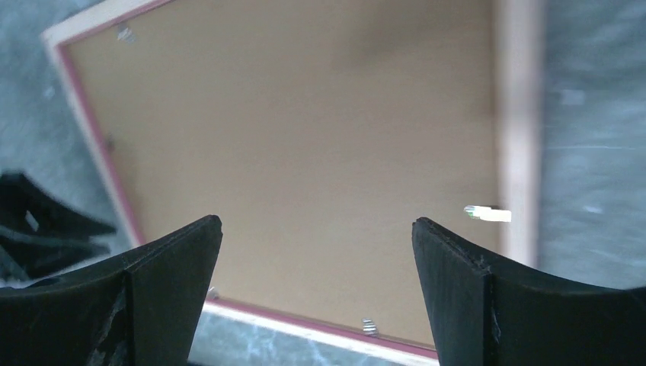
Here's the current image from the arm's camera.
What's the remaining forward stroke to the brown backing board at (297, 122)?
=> Close to 122 mm.
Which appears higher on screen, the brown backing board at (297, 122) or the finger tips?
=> In the image, the brown backing board at (297, 122) appears higher than the finger tips.
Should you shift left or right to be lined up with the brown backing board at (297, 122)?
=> Left!
